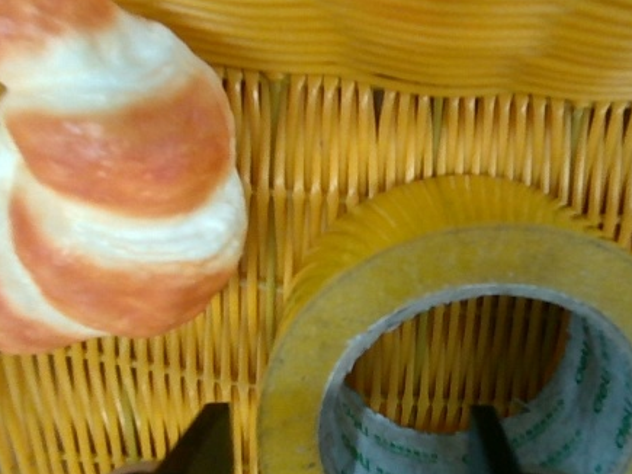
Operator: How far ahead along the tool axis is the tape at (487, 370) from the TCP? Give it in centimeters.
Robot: 2.9 cm.
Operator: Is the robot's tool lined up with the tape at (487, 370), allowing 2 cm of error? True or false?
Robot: False.
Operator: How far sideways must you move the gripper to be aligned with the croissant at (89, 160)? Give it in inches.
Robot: 1.9 in to the left.
